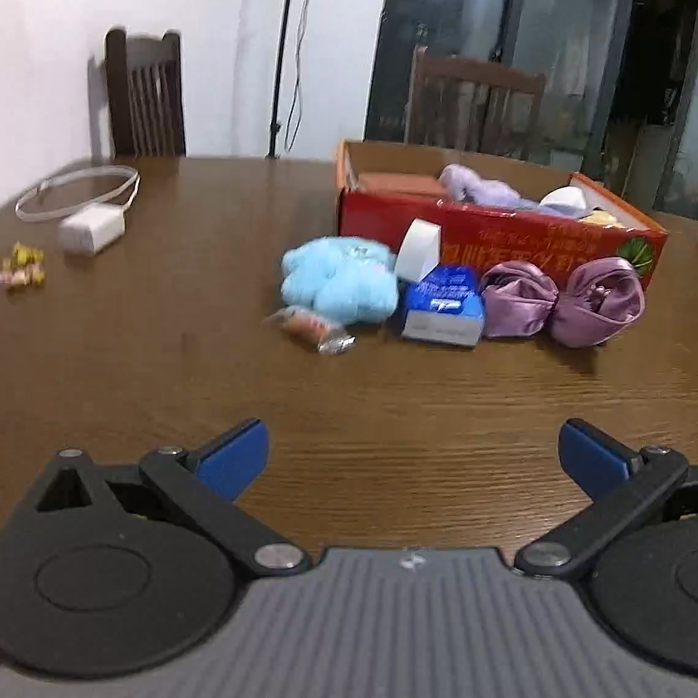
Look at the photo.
[INFO] camera depth of the blue tissue pack: 12 in
[INFO] Distance (the red cardboard box @ [539, 244], the light blue plush @ [337, 282]): 8 in
[INFO] the light blue plush_width: 3 in
[INFO] the red cardboard box camera range: 16 in
